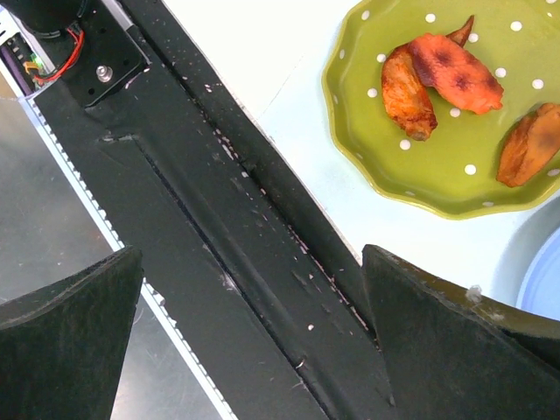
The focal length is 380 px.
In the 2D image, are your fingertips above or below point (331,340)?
above
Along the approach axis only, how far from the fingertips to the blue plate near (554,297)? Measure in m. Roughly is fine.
approx. 0.04 m
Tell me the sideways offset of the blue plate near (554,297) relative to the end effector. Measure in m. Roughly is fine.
0.21 m to the right
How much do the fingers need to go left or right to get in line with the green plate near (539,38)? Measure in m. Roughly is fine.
0.21 m to the right
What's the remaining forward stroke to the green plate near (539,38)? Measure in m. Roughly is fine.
approx. 0.19 m
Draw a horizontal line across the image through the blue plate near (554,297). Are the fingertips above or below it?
above
